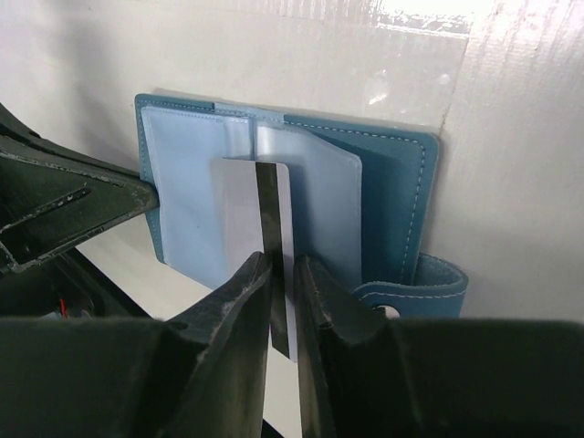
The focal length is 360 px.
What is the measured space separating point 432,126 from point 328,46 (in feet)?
0.15

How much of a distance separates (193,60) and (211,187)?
0.192 feet

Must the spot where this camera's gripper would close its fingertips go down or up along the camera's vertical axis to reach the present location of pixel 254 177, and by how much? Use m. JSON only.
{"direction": "up", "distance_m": 0.035}

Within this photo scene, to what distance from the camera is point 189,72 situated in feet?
0.54

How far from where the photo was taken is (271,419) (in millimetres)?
212

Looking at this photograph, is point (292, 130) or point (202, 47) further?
point (202, 47)

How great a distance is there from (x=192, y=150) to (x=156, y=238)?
0.251 ft

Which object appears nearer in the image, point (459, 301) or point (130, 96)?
point (459, 301)

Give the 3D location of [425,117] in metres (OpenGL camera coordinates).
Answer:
(0.042, 0.032, -0.111)

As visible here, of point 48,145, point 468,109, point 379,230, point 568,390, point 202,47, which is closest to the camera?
point 568,390

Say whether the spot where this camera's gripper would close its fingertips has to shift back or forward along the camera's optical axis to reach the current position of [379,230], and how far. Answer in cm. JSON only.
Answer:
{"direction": "back", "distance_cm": 2.3}

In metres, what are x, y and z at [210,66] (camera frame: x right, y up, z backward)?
(-0.036, 0.069, -0.157)

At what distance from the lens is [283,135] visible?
13.2cm

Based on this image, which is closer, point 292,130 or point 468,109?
point 468,109

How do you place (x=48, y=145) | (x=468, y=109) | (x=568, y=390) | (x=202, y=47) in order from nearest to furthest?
(x=568, y=390) → (x=468, y=109) → (x=202, y=47) → (x=48, y=145)

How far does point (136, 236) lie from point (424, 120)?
8.09 inches

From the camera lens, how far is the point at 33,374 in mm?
30

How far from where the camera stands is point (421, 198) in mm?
116

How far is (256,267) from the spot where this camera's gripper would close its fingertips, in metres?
0.03

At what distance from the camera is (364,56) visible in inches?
4.59

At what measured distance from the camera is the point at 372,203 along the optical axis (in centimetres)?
12.5

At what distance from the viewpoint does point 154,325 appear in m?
0.03

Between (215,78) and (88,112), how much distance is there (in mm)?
123

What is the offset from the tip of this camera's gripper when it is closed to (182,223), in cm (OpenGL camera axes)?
(-5.5, 1.7, -4.1)

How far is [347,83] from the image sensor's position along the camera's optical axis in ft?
0.40

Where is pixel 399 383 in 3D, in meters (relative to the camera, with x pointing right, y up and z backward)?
(0.009, -0.013, -0.029)

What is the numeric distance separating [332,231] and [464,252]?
0.146 ft
